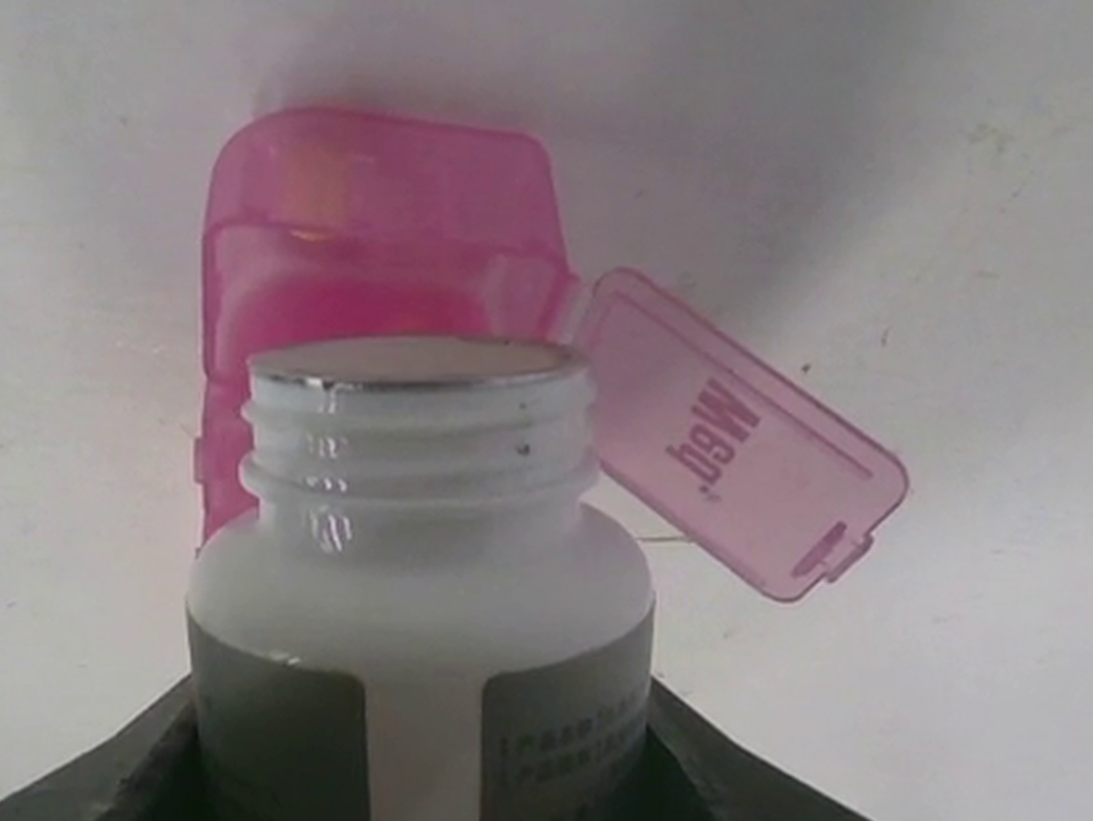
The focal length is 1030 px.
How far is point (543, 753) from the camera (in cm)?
9.5
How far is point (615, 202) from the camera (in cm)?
12.8
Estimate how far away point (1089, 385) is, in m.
0.165
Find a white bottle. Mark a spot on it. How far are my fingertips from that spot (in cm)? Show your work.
Where the fingertips would meet: at (428, 670), depth ~ 14.9 cm
White bottle: at (424, 626), depth ~ 9.0 cm
Ahead = object depth - fingertip depth = 9.0 - 14.9 = -5.9 cm
Right of the fingertips ~ 0.0 cm
Down from the fingertips ~ -1.1 cm
Distance = sqrt(ahead**2 + right**2 + down**2) = sqrt((-5.9)**2 + 0.0**2 + (-1.1)**2) = 6.0 cm
